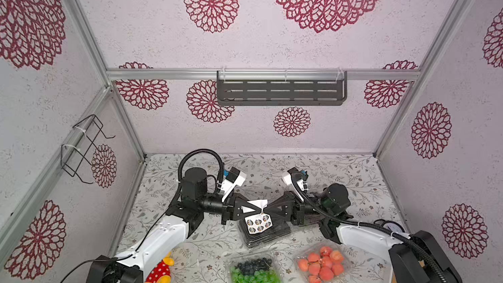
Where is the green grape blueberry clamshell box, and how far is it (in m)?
(252, 274), 0.824 m
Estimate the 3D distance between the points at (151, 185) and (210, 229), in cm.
35.7
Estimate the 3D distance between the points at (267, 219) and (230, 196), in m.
0.132
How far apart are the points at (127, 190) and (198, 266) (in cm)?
54.0
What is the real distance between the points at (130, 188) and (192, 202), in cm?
65.9
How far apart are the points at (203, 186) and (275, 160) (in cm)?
63.3
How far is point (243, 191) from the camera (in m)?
1.100
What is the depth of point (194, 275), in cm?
86.6
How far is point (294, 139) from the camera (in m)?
1.235
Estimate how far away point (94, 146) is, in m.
0.836
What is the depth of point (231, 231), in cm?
98.0
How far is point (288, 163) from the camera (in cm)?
120.7
